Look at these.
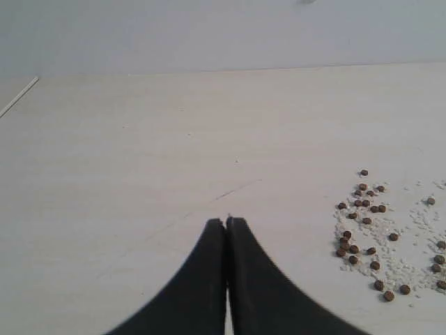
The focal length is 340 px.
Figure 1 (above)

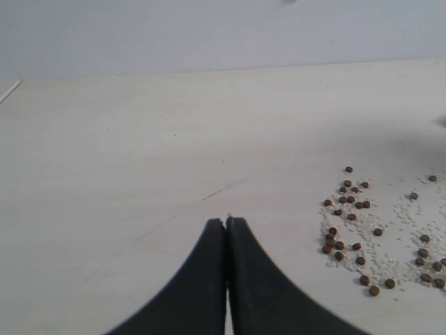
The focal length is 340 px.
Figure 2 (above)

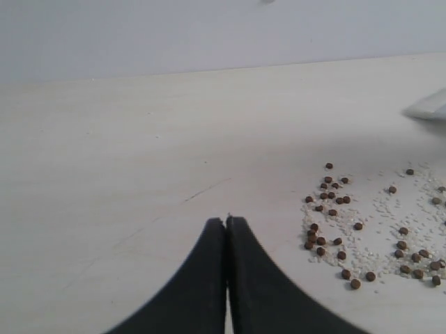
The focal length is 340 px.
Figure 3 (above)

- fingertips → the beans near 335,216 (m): 0.26
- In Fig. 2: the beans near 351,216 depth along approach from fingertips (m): 0.20
